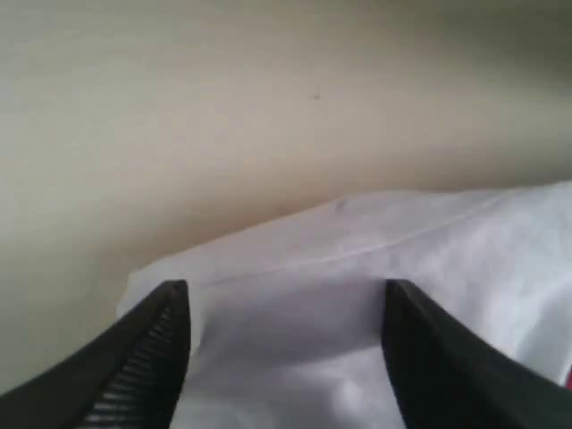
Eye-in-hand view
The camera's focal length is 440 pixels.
- Taking depth into account, what's the distance between the spot at (327, 197) and the spot at (393, 323)?
Options: 11.3 centimeters | 7.2 centimeters | 4.6 centimeters | 17.8 centimeters
- 7.2 centimeters
- For this photo, is the spot at (326, 193) or the spot at (499, 370) closer to the camera?
Options: the spot at (326, 193) | the spot at (499, 370)
- the spot at (499, 370)
- Please give distance of the spot at (499, 370) from the spot at (59, 354).
Options: 24.9 centimeters | 8.6 centimeters | 14.7 centimeters
- 14.7 centimeters
- Do you think the spot at (393, 323) or the spot at (101, 411) is closer to the camera?
Options: the spot at (393, 323) | the spot at (101, 411)
- the spot at (101, 411)
- Which is closer to where the photo was taken from, the spot at (59, 354) or the spot at (416, 17)?
Options: the spot at (416, 17) | the spot at (59, 354)
- the spot at (59, 354)
- Determine whether the spot at (327, 197) is located at a distance greater than 26 centimeters from the camera.
Options: No | Yes
- No
- If you measured straight from the spot at (101, 411) to the spot at (326, 193) with a ruler, what would you get?
Options: 26.6 centimeters | 39.4 centimeters | 12.1 centimeters | 18.0 centimeters
- 12.1 centimeters
